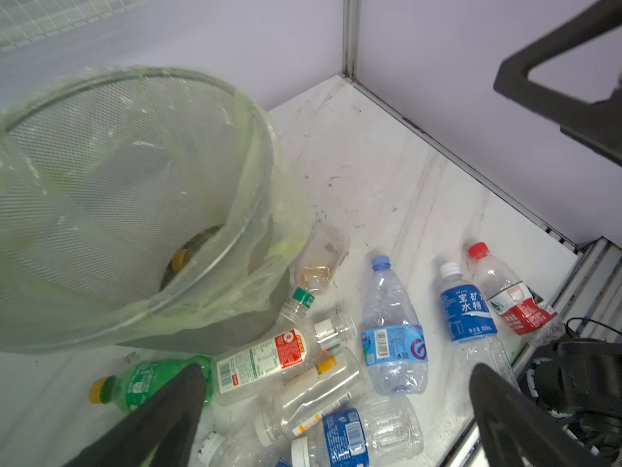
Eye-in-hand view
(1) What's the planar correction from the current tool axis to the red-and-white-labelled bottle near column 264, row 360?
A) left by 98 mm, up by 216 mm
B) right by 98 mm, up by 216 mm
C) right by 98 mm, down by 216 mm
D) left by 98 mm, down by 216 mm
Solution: D) left by 98 mm, down by 216 mm
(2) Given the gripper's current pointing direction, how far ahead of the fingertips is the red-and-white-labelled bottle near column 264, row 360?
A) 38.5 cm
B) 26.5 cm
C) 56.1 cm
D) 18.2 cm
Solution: D) 18.2 cm
